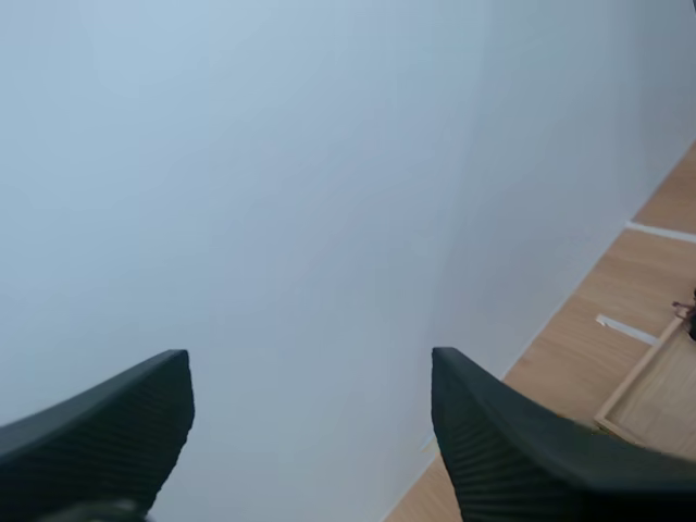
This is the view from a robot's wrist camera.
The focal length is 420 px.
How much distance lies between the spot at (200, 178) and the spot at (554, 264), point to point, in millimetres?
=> Approx. 495 mm
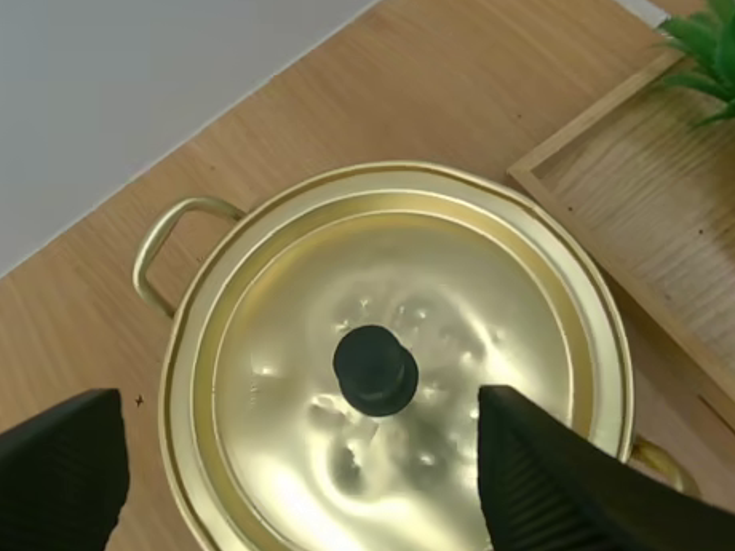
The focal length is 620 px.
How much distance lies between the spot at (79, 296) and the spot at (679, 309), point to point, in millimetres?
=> Approx. 310 mm
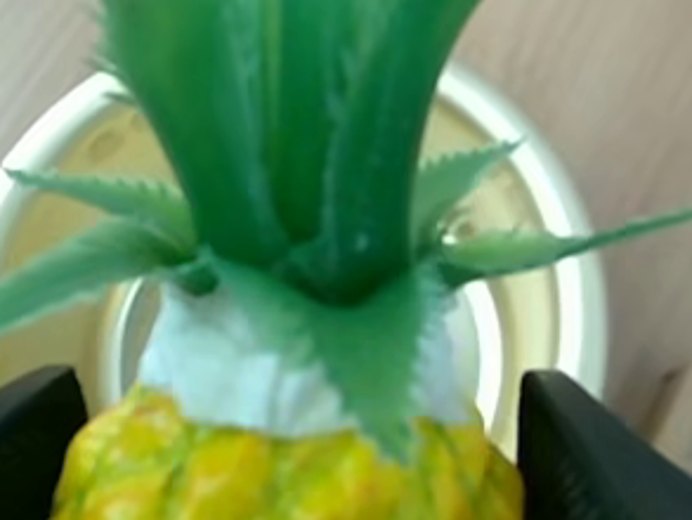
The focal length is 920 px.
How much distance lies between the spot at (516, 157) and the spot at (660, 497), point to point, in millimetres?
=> Approx. 159 mm
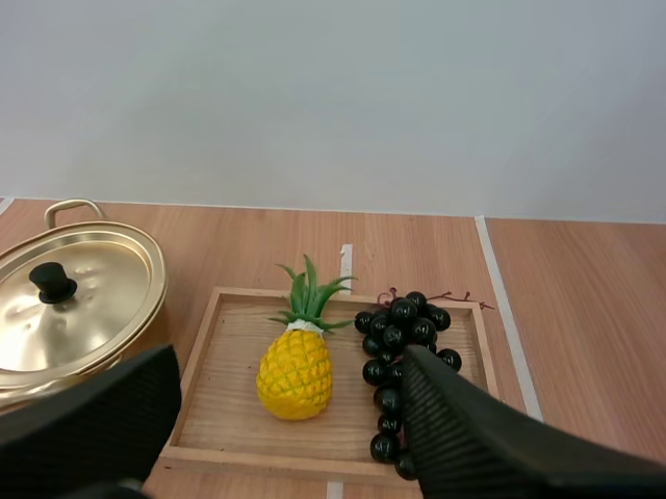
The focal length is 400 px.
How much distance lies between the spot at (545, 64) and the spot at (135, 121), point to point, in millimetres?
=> Approx. 420 mm
